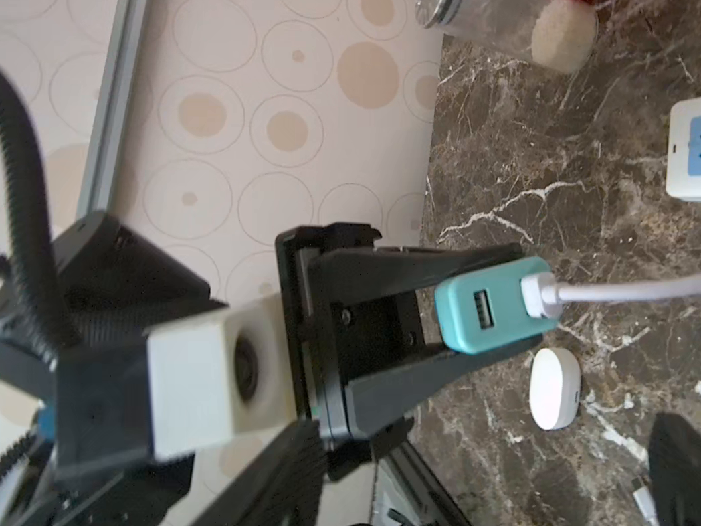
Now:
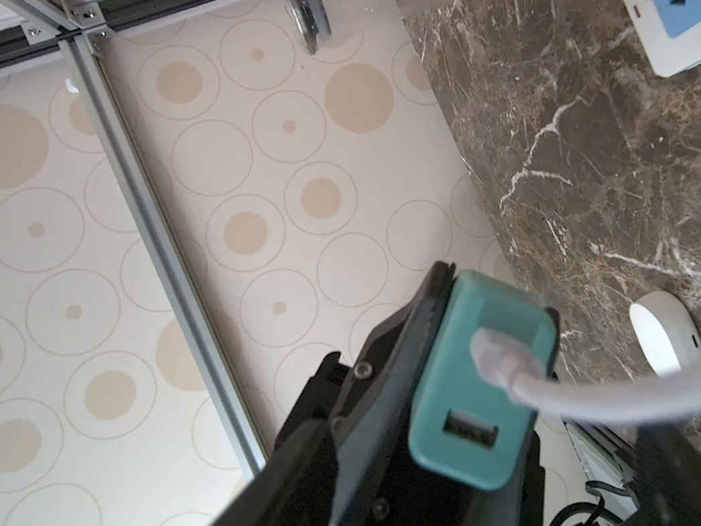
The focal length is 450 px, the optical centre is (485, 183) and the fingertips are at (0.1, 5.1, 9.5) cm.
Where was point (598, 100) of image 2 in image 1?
[596, 191]
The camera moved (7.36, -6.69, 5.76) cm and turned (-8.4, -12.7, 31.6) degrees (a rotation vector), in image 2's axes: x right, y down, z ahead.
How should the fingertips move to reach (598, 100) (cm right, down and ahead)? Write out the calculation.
In image 1: (596, 191)
Lens distortion: small
With the camera's turn undone = (596, 191) rotated by (8.4, 12.7, -31.6) degrees = (675, 31)
Parallax in x = 675 - 598 = 77 px
Pixels from centre = 675 - 485 = 190 px
Depth = (focal length * move right - pixels from centre * move ahead) / parallax = (450 * 7.36 - 190 * 5.76) / 77 = (3312 - 1094.4) / 77 = 2217.6 / 77 = 28.8 cm
Right of the camera ~ 7.3 cm
Down from the camera ~ -5.0 cm
From the fingertips = (right, down, depth) - fingertips = (7.3, -5.0, 28.8) - (0.1, 5.1, 9.5) = (7.2, -10.1, 19.3) cm
If I closed now, would that point be between the fingertips? no
